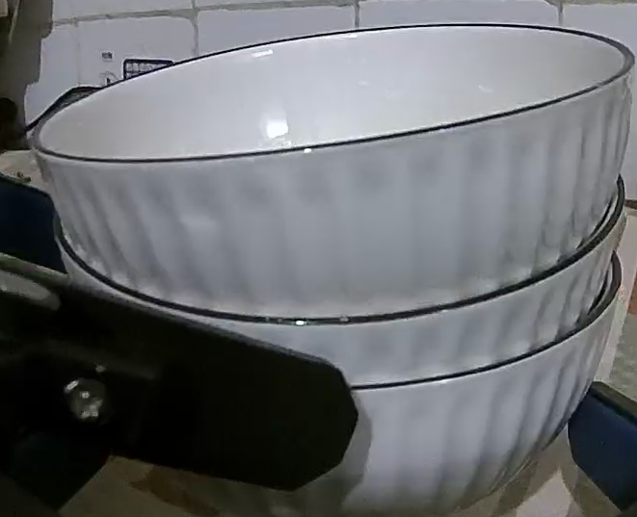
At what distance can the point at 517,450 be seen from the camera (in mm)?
110

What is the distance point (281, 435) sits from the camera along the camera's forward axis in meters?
0.09

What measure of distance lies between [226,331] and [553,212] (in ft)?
0.15

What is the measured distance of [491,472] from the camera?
0.356 feet

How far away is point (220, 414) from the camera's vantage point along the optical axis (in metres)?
0.08

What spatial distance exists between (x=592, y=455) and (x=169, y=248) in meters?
0.08

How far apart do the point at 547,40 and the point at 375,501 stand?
4.05 inches

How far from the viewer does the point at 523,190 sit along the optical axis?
0.09 meters

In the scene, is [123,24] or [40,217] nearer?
[40,217]

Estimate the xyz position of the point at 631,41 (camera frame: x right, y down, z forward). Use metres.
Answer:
(0.206, -0.141, 0.426)

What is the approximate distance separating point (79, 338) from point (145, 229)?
2.1 centimetres

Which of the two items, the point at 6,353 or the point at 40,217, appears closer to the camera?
the point at 6,353

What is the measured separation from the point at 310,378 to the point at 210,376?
0.045 feet

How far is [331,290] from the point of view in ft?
0.29

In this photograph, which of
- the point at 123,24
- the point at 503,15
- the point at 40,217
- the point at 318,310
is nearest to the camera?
the point at 318,310

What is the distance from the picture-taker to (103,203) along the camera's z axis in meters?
0.09

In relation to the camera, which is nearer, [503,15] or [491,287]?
[491,287]

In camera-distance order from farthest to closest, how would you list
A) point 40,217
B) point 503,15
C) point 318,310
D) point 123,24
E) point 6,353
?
point 123,24 > point 503,15 > point 40,217 > point 318,310 > point 6,353

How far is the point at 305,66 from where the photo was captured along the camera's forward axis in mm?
179

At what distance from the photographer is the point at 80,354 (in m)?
0.07

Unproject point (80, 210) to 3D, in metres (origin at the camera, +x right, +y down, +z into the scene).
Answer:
(-0.034, -0.007, 0.099)

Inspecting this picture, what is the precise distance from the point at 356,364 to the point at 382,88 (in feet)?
0.33

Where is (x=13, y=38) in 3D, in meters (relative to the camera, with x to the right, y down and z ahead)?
(-0.331, -0.235, 0.701)
